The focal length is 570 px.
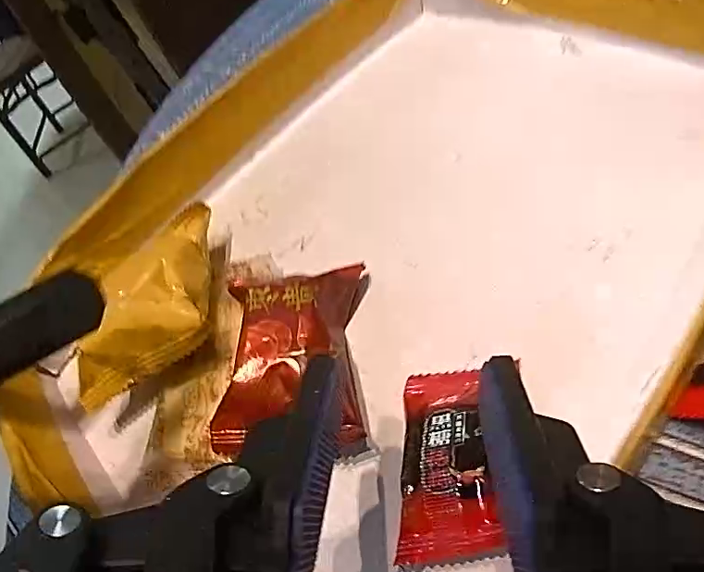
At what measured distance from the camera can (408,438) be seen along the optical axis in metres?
0.161

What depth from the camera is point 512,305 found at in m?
0.186

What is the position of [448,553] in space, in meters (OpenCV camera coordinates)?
(0.024, 0.071, 0.138)

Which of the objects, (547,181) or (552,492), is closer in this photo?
(552,492)

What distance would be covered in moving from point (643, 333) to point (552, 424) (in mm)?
90

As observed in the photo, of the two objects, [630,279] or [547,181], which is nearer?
[630,279]

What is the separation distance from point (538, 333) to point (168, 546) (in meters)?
0.139

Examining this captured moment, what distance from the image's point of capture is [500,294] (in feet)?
0.626

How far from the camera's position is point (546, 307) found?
0.595 ft

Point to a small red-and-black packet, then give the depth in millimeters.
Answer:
[444, 463], 150 millimeters

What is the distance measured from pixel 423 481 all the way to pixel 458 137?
155 millimetres

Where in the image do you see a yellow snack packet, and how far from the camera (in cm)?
(153, 305), 19.3 cm

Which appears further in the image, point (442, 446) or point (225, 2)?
point (225, 2)

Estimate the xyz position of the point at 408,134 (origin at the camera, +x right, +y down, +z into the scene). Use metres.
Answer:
(0.026, -0.070, 0.257)

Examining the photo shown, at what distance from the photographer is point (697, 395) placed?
13.8cm

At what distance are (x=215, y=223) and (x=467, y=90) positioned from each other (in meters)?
0.138

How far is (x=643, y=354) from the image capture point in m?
0.160

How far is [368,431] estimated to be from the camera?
177 millimetres

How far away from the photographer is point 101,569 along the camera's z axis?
0.069 meters

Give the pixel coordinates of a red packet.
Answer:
(291, 356)
